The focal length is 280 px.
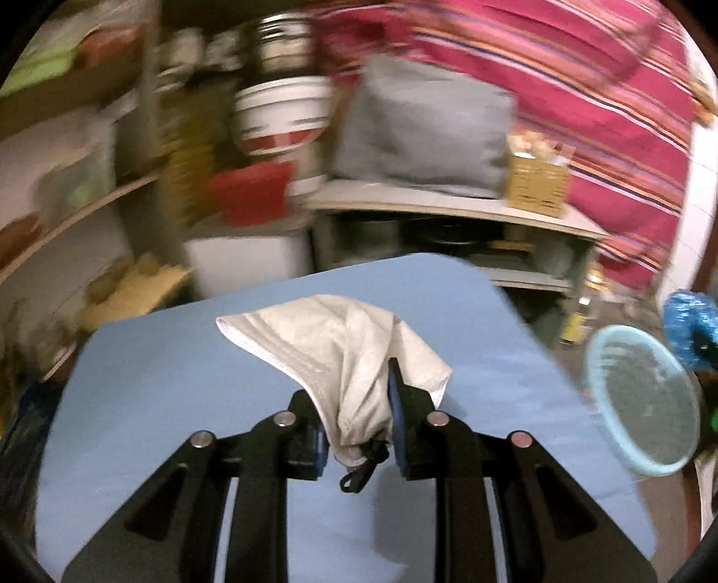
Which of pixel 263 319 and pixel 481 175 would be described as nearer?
pixel 263 319

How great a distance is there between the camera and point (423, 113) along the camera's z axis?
21.59 inches

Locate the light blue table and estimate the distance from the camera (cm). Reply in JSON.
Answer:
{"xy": [178, 381], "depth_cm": 27.8}

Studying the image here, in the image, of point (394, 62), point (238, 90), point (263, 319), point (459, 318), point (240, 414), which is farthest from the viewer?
point (238, 90)

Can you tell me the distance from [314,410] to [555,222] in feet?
2.20

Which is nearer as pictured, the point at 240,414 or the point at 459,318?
the point at 240,414

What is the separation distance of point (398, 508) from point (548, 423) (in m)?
0.17

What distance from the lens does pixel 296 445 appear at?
72 mm

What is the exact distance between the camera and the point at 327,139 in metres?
0.79

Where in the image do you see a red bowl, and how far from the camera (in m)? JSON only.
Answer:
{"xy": [251, 192], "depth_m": 0.556}

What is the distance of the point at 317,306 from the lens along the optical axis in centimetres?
13.2

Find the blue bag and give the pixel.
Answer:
(689, 323)

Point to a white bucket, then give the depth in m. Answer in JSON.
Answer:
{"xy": [282, 115], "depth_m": 0.651}

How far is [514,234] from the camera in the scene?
75.5 cm

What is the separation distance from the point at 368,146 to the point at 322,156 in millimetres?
163

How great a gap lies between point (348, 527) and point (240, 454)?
0.17m

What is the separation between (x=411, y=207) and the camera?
0.58 m

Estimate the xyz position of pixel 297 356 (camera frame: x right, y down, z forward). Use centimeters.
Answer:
(-2.5, 2.7, 11.0)

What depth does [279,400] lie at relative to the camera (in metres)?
0.27

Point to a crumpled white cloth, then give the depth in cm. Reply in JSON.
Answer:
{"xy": [341, 341], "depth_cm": 12.0}

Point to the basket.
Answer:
(644, 399)

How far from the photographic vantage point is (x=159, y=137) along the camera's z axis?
0.45 m

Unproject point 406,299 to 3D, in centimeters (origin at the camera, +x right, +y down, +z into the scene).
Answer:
(6.8, 1.1, 39.3)
